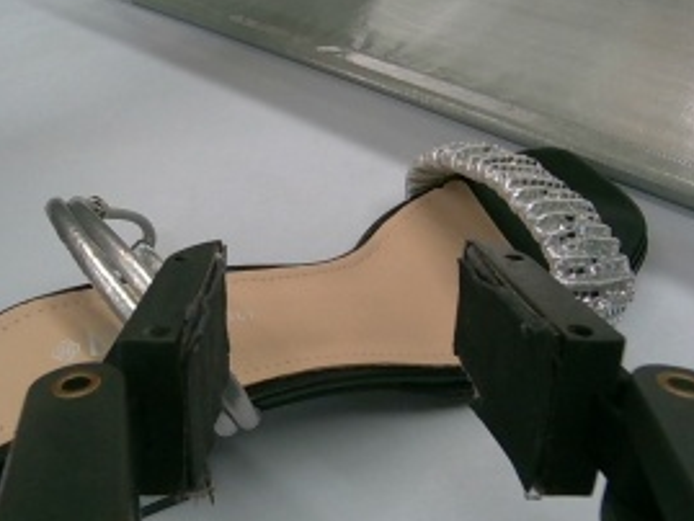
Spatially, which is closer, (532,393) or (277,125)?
(532,393)

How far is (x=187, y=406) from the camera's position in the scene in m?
0.072

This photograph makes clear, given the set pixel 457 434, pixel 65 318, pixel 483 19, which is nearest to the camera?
pixel 65 318

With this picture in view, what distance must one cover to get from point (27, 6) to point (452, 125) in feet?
1.135

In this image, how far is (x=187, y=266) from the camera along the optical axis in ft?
0.299

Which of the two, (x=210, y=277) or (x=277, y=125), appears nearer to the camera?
(x=210, y=277)

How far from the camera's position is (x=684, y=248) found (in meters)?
0.239

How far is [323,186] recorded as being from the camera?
0.265 m

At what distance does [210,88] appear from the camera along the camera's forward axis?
32.4 cm

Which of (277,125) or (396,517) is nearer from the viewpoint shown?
(396,517)

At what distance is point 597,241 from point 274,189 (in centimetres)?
14.3

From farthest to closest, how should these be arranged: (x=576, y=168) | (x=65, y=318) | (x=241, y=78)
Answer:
(x=241, y=78) > (x=576, y=168) > (x=65, y=318)

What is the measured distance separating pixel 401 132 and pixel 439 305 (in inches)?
5.03

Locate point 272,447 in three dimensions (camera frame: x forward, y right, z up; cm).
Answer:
(17.9, -2.4, -6.0)

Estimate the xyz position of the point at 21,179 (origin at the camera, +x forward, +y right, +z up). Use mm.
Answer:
(269, -165, 41)

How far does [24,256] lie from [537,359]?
0.229 m

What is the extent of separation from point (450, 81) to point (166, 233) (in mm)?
183

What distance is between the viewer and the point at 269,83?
0.326 meters

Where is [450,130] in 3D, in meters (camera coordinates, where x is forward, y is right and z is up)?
(0.295, 0.053, 0.068)

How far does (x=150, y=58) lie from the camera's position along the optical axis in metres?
0.351

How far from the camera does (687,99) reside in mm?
309

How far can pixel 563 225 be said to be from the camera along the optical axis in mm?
174
